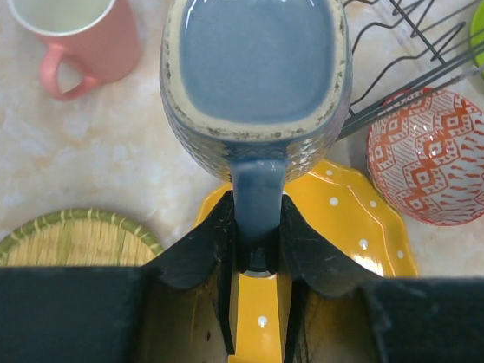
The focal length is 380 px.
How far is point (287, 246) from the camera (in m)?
0.093
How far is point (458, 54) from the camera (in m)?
0.395
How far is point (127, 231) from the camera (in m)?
0.314
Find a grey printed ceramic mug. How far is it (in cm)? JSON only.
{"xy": [257, 60], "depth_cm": 8.5}
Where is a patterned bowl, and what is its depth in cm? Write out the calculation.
Position in the image: (435, 154)
Edges: (409, 104), (466, 223)
Size in the image = √((466 - 409)² + (223 - 104)²) = 132 px
Real size ≈ 11.3 cm
Distance = focal length · real size / size in the image = 380 · 11.3 / 132 = 32.5 cm
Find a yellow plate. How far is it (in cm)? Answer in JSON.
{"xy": [343, 209], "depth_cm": 33.5}
